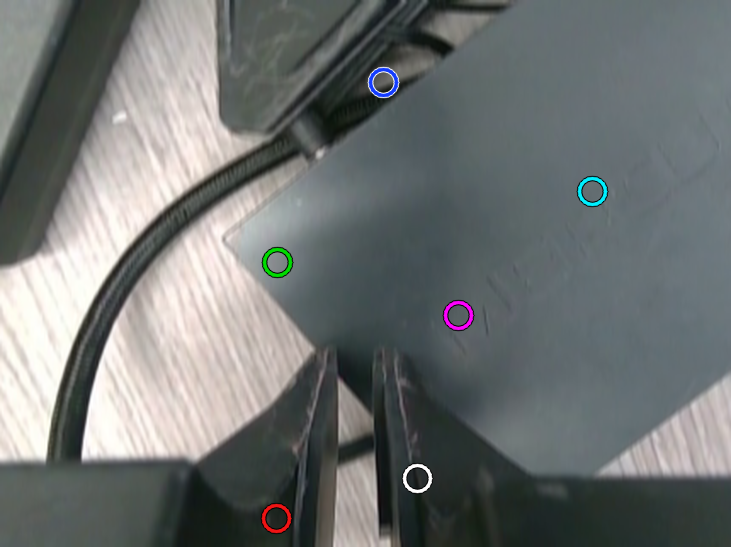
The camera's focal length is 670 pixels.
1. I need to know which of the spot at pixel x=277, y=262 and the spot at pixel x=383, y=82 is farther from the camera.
the spot at pixel x=383, y=82
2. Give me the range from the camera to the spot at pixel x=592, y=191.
5.4 inches
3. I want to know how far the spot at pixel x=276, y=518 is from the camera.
2.4 inches
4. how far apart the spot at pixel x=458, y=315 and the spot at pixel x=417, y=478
2.5 inches
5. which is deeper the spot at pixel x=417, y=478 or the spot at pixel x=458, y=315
the spot at pixel x=458, y=315
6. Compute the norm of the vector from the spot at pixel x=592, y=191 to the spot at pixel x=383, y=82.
2.2 inches
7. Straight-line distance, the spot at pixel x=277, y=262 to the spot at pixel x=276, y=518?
3.2 inches
